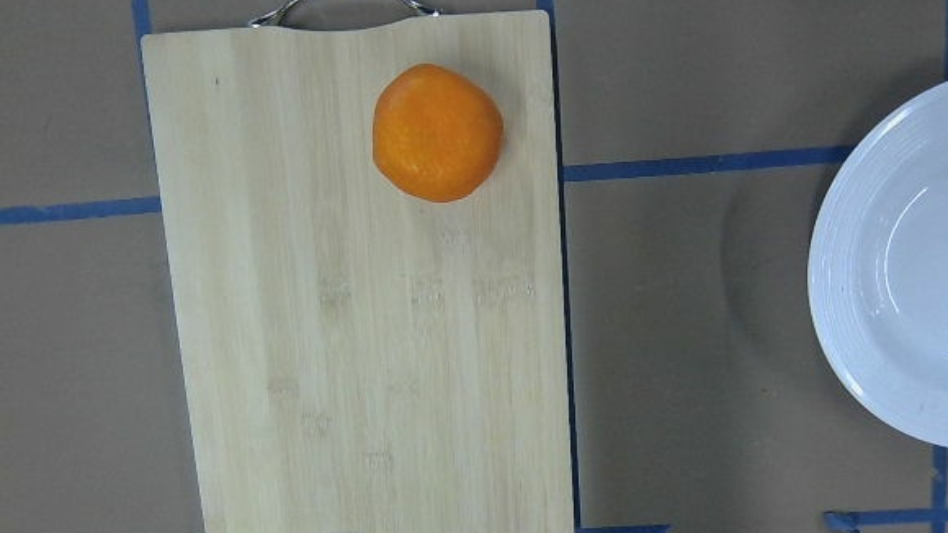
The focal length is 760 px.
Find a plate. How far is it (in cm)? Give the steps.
Pixel: (927, 246)
Opposite edges: (926, 92), (926, 440)
Size in the image = 440 - 92 = 348 px
Physical size ≈ 20.6 cm
Distance from the camera = focal length · physical size / size in the image = 760 · 20.6 / 348 = 45.0 cm
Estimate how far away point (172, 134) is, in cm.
45.4
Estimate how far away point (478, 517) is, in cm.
49.3
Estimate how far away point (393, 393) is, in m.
0.479
